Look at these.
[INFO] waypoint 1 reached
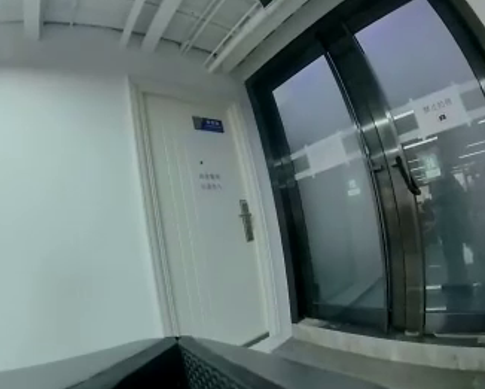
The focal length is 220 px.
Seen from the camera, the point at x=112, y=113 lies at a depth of 122 cm.
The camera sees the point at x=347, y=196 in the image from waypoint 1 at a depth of 173 cm.
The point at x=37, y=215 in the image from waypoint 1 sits 79 cm from the camera.
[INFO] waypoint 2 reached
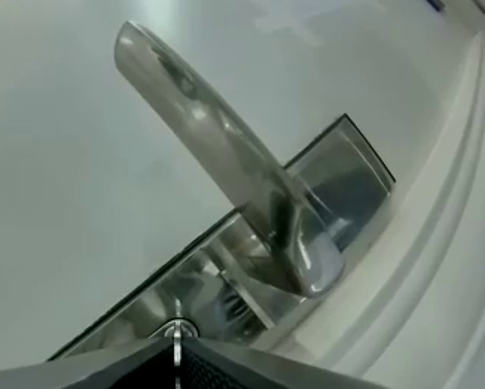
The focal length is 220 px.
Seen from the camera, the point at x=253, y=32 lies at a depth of 19 cm.
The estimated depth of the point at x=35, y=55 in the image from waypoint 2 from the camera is 13 cm.
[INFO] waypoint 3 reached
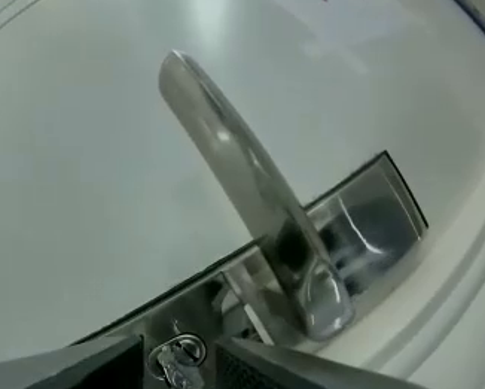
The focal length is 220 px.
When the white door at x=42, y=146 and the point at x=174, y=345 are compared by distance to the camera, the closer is the point at x=174, y=345.
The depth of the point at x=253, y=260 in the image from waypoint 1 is 178 cm.
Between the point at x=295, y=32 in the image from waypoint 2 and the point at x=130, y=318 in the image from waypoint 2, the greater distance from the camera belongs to the point at x=295, y=32 in the image from waypoint 2.
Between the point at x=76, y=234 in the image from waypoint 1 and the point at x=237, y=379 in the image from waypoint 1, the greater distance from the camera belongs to the point at x=76, y=234 in the image from waypoint 1.
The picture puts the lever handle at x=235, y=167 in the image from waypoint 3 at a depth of 8 cm.
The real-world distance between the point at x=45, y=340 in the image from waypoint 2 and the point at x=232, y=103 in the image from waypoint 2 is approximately 21 cm.
